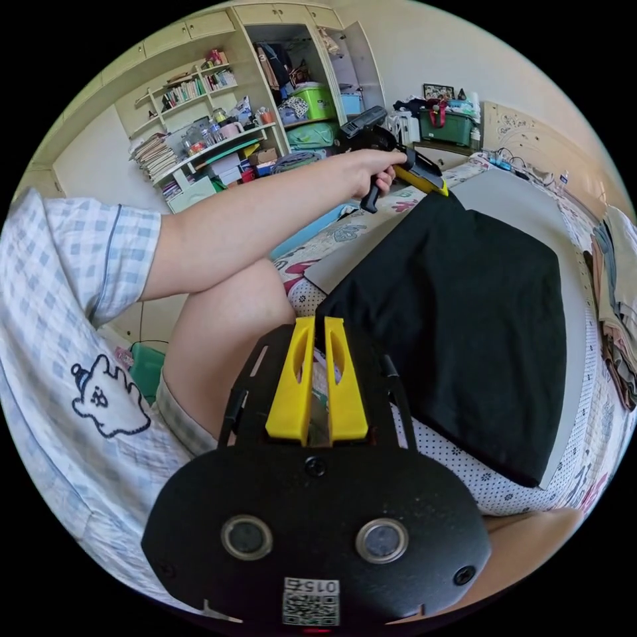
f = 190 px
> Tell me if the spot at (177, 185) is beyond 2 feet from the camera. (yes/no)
yes
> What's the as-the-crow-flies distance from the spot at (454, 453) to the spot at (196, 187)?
around 10.7 feet
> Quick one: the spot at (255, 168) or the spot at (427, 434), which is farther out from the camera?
the spot at (255, 168)
